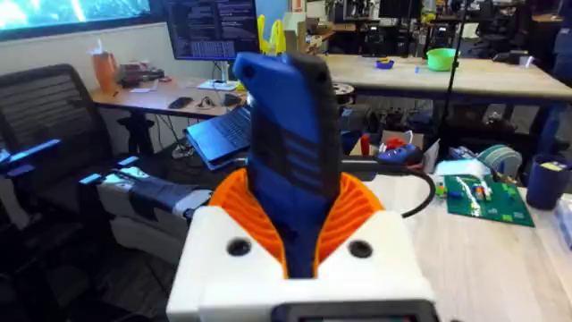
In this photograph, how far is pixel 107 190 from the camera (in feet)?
1.570

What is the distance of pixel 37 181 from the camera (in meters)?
1.743

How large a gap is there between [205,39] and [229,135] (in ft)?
4.179

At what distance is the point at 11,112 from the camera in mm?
1667

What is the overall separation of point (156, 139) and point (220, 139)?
2185 mm

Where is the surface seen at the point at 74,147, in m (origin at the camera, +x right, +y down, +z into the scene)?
(-1.287, -0.117, 1.947)

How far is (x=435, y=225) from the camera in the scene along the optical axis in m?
0.667

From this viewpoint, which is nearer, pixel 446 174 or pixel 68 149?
pixel 446 174

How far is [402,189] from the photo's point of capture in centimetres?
78.7

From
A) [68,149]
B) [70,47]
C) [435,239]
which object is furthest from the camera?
[70,47]

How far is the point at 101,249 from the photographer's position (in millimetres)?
2044

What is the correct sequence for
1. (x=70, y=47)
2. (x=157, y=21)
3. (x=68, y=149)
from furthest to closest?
1. (x=157, y=21)
2. (x=70, y=47)
3. (x=68, y=149)

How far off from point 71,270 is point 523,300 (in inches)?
85.83

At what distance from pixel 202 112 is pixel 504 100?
1840 mm

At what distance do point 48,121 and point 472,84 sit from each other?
2614mm

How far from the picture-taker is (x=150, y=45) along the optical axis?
9.763 ft

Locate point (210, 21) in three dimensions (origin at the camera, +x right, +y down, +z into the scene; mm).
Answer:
(-510, -933, 2096)

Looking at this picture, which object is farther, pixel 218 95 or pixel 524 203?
pixel 218 95

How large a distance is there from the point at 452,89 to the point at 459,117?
1.327ft

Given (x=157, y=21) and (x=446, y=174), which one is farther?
(x=157, y=21)

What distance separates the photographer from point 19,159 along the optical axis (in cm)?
104.2

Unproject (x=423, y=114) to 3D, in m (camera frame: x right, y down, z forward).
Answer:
(1.251, -0.494, 3.049)

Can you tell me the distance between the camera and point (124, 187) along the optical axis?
465 mm
